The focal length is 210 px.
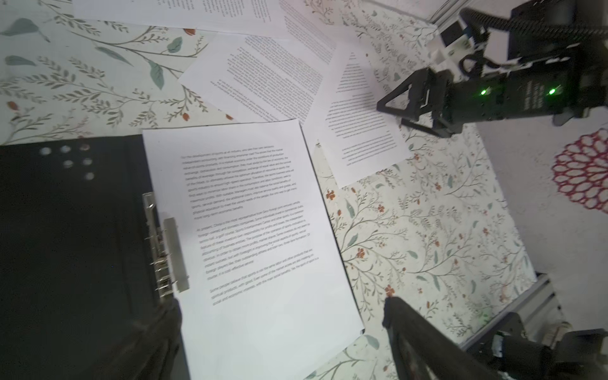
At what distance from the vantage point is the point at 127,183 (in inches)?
8.99

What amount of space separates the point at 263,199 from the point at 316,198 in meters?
0.083

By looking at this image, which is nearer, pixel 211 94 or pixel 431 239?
pixel 211 94

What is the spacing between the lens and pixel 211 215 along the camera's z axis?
0.254 meters

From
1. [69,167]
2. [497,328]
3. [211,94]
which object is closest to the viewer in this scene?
[69,167]

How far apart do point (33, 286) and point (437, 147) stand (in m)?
0.661

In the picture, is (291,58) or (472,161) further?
(472,161)

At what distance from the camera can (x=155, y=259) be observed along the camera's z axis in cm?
22.1

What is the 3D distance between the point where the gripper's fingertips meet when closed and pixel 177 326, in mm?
46

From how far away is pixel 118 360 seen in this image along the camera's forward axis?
0.062 m

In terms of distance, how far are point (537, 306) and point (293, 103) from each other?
69.7cm

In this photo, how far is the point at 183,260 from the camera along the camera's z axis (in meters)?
0.231

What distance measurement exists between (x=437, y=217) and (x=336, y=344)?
31.0cm

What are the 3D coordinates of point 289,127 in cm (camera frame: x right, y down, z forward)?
(0.5, -8.9, 33.1)

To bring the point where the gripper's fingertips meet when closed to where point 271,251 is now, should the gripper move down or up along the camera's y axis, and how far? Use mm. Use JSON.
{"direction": "down", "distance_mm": 25}

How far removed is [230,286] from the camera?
243mm

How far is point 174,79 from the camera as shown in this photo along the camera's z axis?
0.919 feet

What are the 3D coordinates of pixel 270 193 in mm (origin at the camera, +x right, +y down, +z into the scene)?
(-21, 7, 291)

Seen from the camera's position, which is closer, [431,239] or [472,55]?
[472,55]

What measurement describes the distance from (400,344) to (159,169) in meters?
0.260

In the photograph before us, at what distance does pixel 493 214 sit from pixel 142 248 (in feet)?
2.342

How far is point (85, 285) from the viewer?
7.71 inches

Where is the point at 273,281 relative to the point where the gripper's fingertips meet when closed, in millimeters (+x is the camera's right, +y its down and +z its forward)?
(-15, 57, 170)

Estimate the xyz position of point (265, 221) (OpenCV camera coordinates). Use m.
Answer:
(-0.027, 0.041, 0.279)

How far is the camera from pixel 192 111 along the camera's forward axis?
0.278m

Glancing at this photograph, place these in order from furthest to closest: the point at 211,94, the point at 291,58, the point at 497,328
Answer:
the point at 497,328 > the point at 291,58 > the point at 211,94

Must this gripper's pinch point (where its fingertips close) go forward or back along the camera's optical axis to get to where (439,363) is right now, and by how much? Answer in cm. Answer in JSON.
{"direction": "back", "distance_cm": 3.0}
